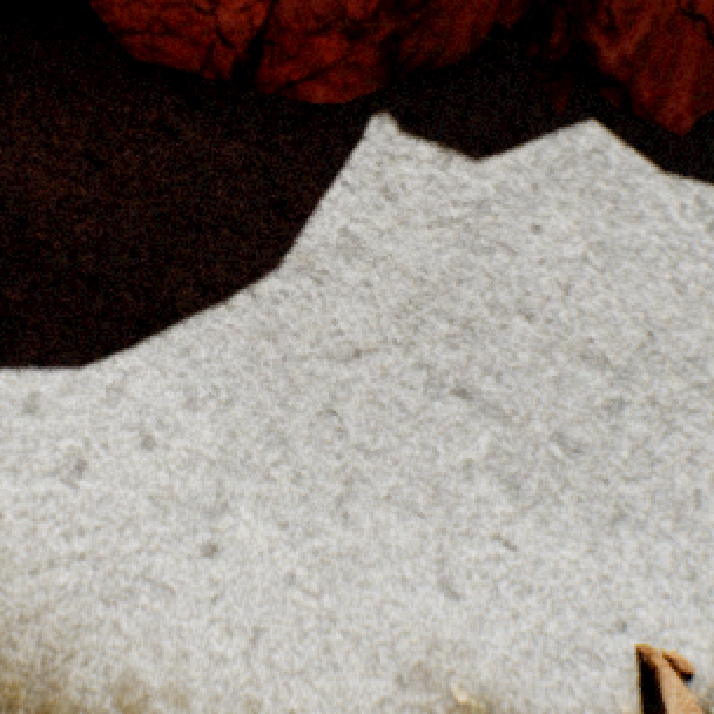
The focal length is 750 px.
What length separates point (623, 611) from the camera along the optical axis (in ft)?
32.1

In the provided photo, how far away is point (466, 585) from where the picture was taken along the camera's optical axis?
28.8 feet

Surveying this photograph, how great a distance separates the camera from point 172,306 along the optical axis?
821 cm

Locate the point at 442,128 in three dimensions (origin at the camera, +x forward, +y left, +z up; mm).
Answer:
(10085, -1123, 3118)

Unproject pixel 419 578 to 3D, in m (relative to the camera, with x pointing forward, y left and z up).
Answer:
(8.51, -0.56, -2.21)

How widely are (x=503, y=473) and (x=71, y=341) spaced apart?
517 centimetres

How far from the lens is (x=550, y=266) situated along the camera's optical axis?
1054 cm

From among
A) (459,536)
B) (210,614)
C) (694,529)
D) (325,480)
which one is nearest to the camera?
(210,614)

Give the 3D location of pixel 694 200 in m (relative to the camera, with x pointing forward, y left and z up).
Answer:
(12.50, -5.15, 2.54)

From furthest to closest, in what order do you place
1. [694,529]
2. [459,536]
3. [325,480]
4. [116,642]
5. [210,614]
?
[694,529] > [459,536] > [325,480] > [210,614] > [116,642]

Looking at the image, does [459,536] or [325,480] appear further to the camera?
[459,536]

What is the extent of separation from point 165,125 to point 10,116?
181 cm

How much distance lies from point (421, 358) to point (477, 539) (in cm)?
204

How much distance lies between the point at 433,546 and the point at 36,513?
4.17 metres

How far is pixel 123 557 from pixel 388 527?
2846 mm

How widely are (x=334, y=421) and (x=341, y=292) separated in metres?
1.52

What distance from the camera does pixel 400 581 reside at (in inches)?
330

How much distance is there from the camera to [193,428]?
311 inches

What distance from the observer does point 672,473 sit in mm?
10951

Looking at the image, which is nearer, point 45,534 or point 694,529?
point 45,534

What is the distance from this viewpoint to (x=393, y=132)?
9.76m

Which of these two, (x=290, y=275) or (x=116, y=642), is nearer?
(x=116, y=642)

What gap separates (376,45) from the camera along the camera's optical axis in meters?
9.30
